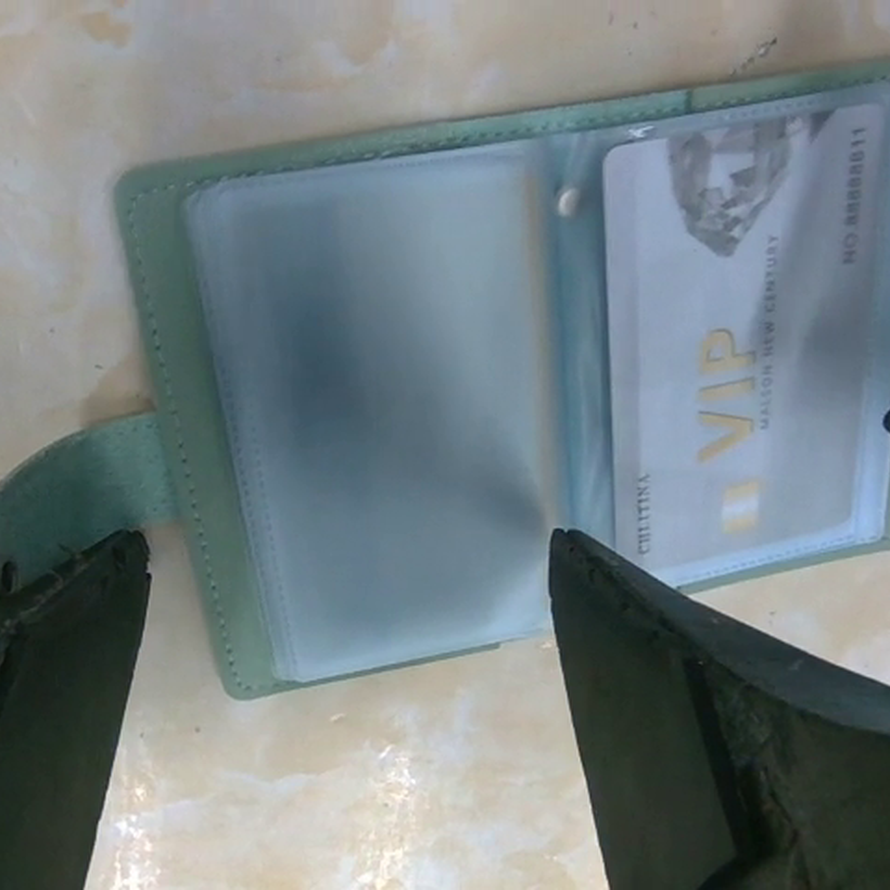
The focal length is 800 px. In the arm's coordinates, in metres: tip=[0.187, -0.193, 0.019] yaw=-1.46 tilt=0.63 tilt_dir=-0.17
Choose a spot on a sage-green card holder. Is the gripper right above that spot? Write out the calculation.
Sage-green card holder: pixel (514, 325)
Spot straight below the gripper: (334, 527)
Gap right in the picture ≈ 0.034 m
Gap up in the picture ≈ 0.041 m
Picture right, in the arm's axes = (cos(yaw), sin(yaw)) = (cos(-1.46), sin(-1.46)) = (0.111, -0.994)
Picture up, in the arm's axes = (-sin(yaw), cos(yaw)) = (0.994, 0.111)
Move = gap right × picture right + gap up × picture up = 0.034 × (0.111, -0.994) + 0.041 × (0.994, 0.111) = (0.045, -0.029) m
New position = tip + move = (0.187, -0.193) + (0.045, -0.029) = (0.232, -0.222) m
Length of the move = √(0.045² + (-0.029)²) = 0.054 m
Lined up (within 0.02 m)? 0.054 ≥ 0.02, so no
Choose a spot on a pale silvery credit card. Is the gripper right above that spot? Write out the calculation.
Pale silvery credit card: pixel (744, 199)
Spot straight below the gripper: (334, 527)
Gap right in the picture ≈ 0.073 m
Gap up in the picture ≈ 0.063 m
Picture right, in the arm's axes = (cos(yaw), sin(yaw)) = (cos(-1.46), sin(-1.46)) = (0.111, -0.994)
Picture up, in the arm's axes = (-sin(yaw), cos(yaw)) = (0.994, 0.111)
Move = gap right × picture right + gap up × picture up = 0.073 × (0.111, -0.994) + 0.063 × (0.994, 0.111) = (0.071, -0.066) m
New position = tip + move = (0.187, -0.193) + (0.071, -0.066) = (0.258, -0.259) m
Length of the move = √(0.071² + (-0.066)²) = 0.097 m
Lined up (within 0.02 m)? 0.097 ≥ 0.02, so no
